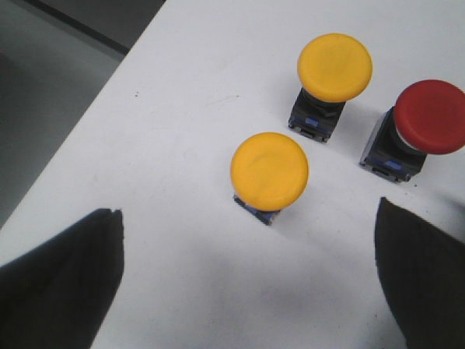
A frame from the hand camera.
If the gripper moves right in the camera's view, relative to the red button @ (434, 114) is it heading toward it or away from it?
toward it
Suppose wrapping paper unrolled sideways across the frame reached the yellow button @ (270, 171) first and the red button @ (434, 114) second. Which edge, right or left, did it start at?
left
